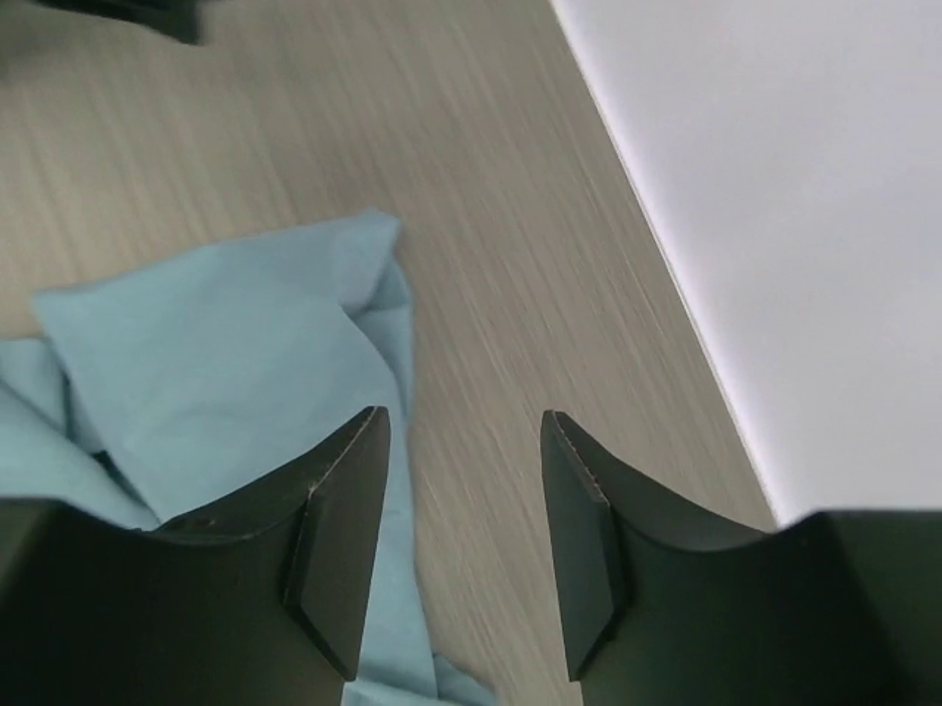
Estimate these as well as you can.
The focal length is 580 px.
Prompt: sideways offset the blue cloth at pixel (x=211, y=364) vs gripper
[A] right by 17.8 centimetres
[B] left by 17.8 centimetres
Response: [B]

Prompt: How much more forward travel do the fingers need to be level with the blue cloth?
[A] 73.3 centimetres
[B] 34.7 centimetres
[C] 7.8 centimetres
[D] 16.5 centimetres
Response: [D]

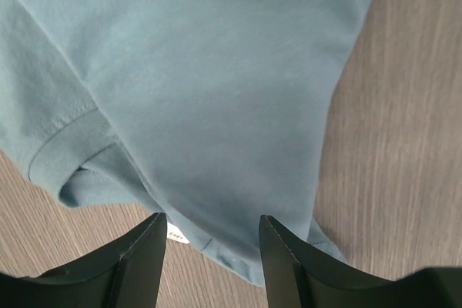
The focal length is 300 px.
Prompt: sideways offset the cloth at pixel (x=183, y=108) vs gripper
Response: left by 1.3 centimetres

Prompt: How much more forward travel do the fingers need to be level with the cloth?
[A] 3.9 centimetres
[B] 2.3 centimetres
Response: [A]

